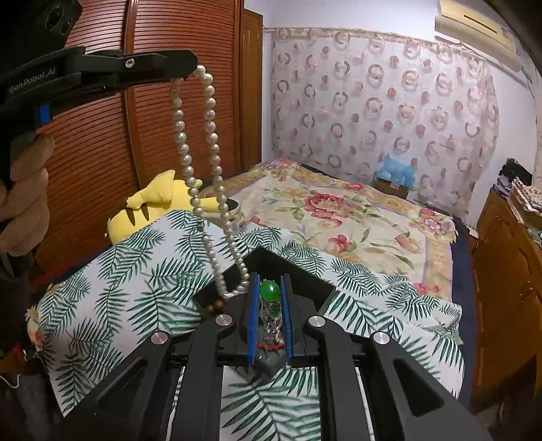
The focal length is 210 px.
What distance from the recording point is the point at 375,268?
2.321ft

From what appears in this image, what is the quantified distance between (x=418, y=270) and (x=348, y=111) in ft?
5.159

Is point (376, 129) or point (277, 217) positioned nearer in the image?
point (277, 217)

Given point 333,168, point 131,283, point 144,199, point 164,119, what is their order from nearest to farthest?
point 131,283, point 144,199, point 164,119, point 333,168

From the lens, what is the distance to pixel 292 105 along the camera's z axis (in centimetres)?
190.0

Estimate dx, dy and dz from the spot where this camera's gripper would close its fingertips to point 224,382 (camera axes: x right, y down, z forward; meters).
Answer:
(-0.055, 0.145, 0.065)

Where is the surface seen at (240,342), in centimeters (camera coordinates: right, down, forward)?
(-1.2, 4.4, 7.2)

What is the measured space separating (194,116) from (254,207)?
615 millimetres

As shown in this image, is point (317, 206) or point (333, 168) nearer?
point (317, 206)

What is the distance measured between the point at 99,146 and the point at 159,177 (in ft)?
1.232

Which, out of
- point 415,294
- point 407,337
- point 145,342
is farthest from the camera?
point 415,294

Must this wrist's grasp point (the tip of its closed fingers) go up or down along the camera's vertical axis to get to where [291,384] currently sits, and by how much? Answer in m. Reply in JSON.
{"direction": "down", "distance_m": 0.144}

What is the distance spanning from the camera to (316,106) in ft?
5.783

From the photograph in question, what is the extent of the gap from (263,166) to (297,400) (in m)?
1.391

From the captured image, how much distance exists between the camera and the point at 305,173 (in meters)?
1.388

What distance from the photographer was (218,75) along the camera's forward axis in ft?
3.149

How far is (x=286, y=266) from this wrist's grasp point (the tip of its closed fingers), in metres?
0.155

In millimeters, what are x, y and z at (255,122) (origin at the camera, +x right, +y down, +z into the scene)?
(-157, -1170, 2104)

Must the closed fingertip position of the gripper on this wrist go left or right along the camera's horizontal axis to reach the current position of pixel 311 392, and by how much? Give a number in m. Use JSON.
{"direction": "right", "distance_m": 0.046}

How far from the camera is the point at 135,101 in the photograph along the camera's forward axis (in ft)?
2.176

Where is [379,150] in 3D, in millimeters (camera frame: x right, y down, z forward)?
(1013, -722, 1640)

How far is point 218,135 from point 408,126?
1571mm

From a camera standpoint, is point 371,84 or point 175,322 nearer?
point 175,322

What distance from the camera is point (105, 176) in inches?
28.33

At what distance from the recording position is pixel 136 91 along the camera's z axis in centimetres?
64.1

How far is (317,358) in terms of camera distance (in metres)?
0.066

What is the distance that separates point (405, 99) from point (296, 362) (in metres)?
2.017
